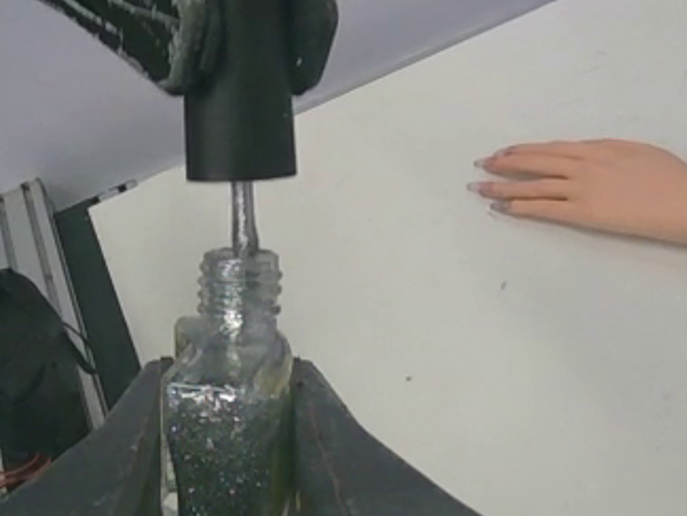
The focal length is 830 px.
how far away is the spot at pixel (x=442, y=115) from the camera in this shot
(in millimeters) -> It's about 773 millimeters away.
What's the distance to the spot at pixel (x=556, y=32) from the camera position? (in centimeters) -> It's about 82.6 centimeters away.
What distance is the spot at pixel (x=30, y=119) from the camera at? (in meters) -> About 0.774 meters.
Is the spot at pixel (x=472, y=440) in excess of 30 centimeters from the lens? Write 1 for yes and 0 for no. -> 1
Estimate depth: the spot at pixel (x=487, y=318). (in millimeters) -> That's 606 millimeters.
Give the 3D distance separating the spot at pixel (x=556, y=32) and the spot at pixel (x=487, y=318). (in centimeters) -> About 35.4 centimeters apart.
